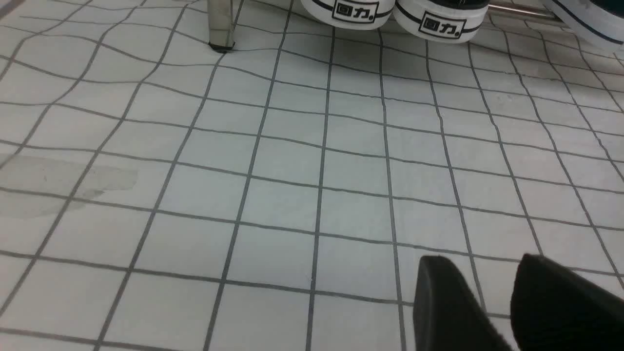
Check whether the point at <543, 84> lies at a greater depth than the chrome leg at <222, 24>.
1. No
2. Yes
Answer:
2
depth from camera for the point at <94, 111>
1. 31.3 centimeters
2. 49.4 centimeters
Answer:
1
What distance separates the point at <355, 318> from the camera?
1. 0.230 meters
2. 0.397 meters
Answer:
1
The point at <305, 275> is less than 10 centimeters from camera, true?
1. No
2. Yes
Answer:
1
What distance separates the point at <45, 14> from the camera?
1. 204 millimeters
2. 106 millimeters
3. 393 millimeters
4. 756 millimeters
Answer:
3
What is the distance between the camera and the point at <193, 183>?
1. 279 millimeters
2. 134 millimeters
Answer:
1
